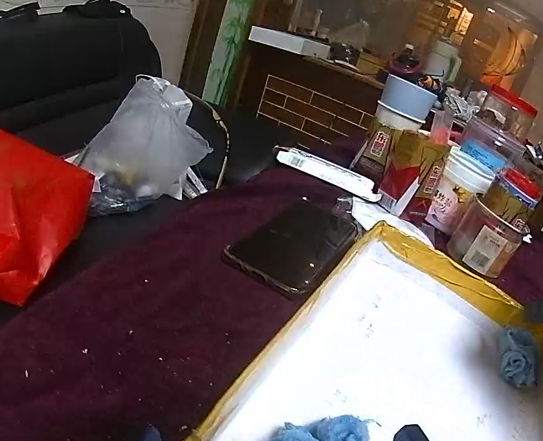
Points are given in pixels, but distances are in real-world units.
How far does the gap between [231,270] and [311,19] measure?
1480mm

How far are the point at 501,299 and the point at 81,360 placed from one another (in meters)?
0.361

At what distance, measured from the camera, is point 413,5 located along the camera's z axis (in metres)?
1.303

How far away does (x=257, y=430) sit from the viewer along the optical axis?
0.189 m

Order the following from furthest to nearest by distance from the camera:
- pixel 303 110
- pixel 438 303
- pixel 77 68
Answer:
pixel 303 110 > pixel 77 68 > pixel 438 303

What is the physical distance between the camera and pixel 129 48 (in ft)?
3.939

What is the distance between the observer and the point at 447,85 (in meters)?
1.294

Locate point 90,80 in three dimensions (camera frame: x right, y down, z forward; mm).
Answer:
(-533, -456, 1078)

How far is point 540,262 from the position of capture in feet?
1.915

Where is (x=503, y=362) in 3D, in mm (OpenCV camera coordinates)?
(203, 112, 288)

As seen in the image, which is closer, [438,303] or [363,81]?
[438,303]

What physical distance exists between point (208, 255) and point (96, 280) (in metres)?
0.093

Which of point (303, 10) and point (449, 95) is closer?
point (449, 95)

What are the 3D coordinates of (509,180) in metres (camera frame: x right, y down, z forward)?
(0.276, -0.063, 0.412)

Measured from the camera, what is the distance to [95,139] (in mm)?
880

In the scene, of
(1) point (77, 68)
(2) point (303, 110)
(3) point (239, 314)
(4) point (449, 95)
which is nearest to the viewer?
(3) point (239, 314)

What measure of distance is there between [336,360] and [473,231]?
0.287 m

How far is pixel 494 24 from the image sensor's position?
1.188 meters

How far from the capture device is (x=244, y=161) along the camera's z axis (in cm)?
118.5

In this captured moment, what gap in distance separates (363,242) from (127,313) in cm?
20.1

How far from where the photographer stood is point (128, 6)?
4.451 feet

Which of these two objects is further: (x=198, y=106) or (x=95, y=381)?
(x=198, y=106)

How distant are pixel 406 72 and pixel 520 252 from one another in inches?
35.60
